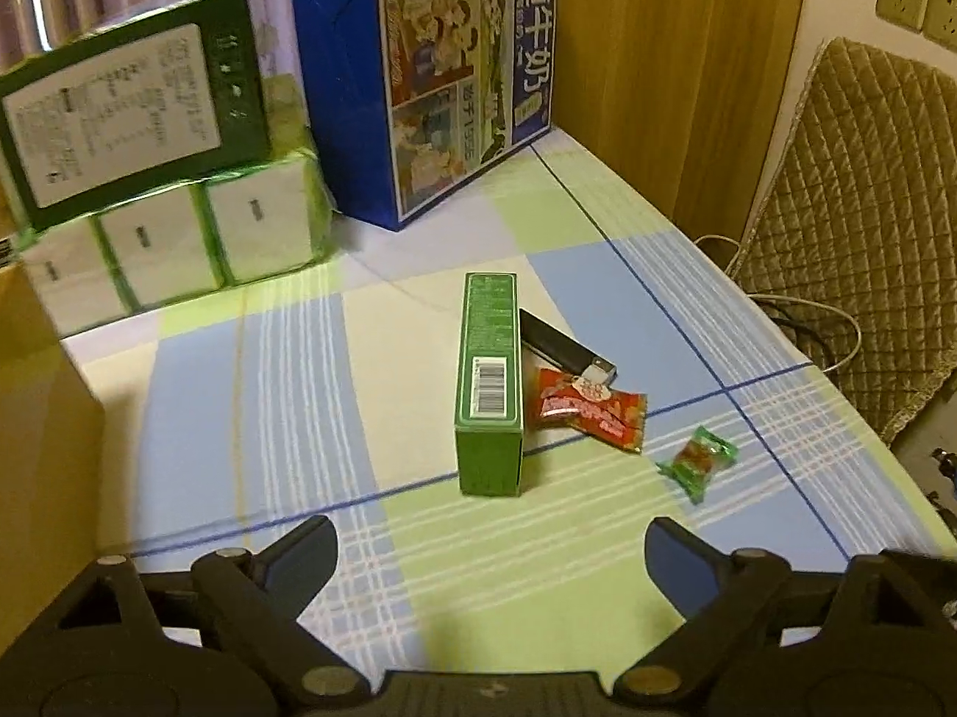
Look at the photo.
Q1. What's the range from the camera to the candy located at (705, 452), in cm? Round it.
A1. 29 cm

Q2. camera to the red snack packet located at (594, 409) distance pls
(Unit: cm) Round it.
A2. 30 cm

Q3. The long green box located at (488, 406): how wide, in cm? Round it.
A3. 3 cm

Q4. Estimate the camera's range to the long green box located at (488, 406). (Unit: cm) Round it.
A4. 25 cm

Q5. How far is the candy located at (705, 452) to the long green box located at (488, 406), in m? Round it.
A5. 0.13 m

